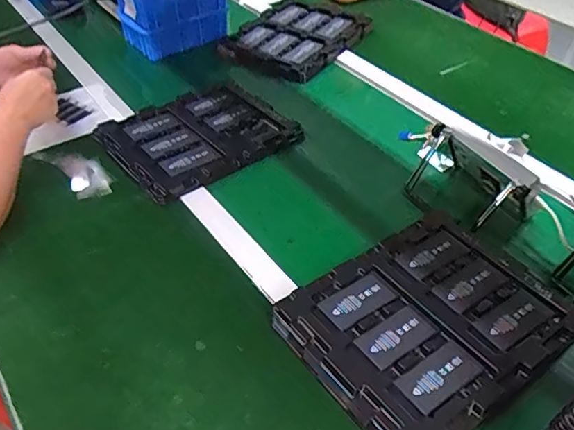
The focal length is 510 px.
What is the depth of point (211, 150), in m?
0.810
